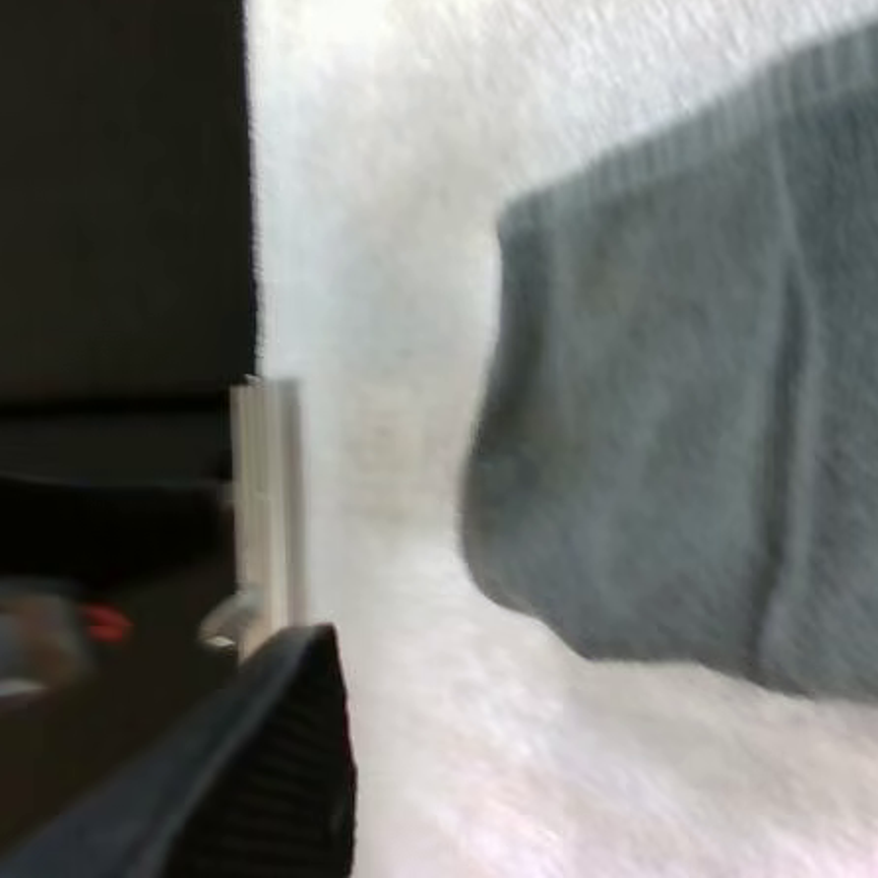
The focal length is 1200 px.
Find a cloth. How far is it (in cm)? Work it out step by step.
Pixel: (841, 361)
Endpoints: (827, 44), (827, 693)
Apparent size = 693 - 44 = 649 px
Real size ~ 14.3 cm
Depth = focal length * real size / apparent size = 1200 * 14.3 / 649 = 26.4 cm
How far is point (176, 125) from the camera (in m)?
1.107
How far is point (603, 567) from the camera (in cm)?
35.2
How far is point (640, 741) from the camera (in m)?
0.338
